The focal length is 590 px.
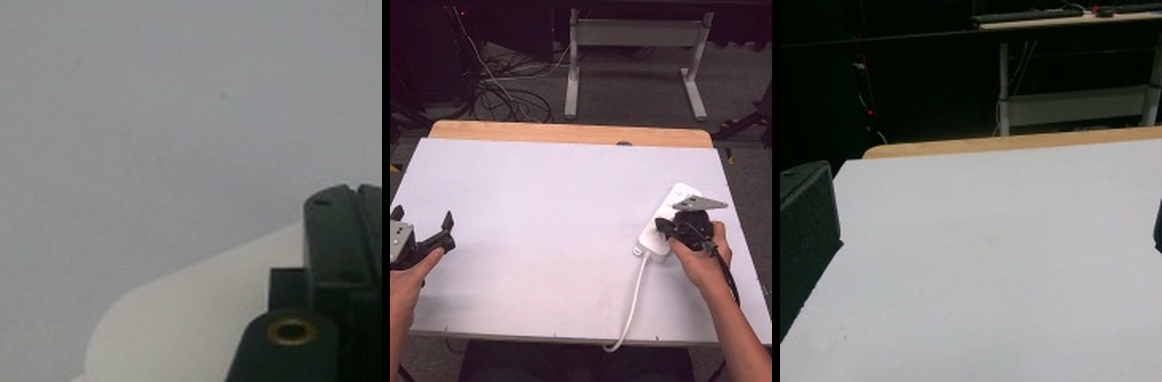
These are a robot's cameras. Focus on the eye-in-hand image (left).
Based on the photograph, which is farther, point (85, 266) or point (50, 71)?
point (50, 71)

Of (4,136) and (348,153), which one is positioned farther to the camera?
(4,136)

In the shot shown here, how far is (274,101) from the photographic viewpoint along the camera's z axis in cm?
19.4

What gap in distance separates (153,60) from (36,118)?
0.044 meters

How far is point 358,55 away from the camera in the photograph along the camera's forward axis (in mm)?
201

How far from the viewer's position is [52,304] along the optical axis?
0.538 feet

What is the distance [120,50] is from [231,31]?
41mm

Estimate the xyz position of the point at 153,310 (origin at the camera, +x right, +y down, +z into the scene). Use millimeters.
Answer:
(-7, 25, 125)

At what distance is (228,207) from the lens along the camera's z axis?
173mm

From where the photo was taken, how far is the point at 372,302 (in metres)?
0.072

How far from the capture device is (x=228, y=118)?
0.634ft

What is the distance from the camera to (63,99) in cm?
20.9

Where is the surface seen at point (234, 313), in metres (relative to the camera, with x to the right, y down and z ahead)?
(0.009, 0.025, 0.121)

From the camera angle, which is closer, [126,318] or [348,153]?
[126,318]

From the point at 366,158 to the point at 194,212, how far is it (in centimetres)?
5.5

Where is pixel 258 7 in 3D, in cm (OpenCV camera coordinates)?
(2.6, -7.0, 22.3)

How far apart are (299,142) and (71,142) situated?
0.073m

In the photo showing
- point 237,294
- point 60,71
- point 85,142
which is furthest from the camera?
point 60,71

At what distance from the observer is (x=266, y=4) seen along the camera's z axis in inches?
8.80

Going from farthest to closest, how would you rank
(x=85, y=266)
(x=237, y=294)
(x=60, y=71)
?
1. (x=60, y=71)
2. (x=85, y=266)
3. (x=237, y=294)

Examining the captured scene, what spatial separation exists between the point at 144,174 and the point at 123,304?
0.210 ft

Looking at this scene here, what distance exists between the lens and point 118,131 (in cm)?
19.7
